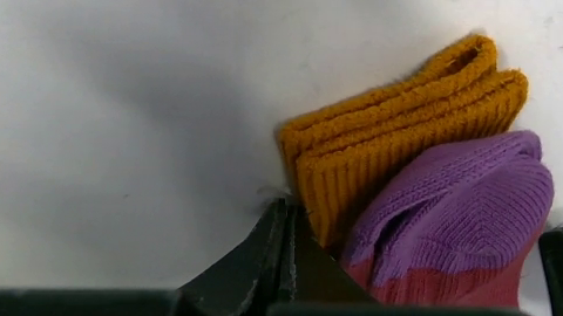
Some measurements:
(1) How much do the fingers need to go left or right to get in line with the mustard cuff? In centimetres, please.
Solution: right: 3.4 cm
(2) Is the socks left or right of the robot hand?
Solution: right
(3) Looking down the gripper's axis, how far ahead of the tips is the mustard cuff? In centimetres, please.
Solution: 1.2 cm
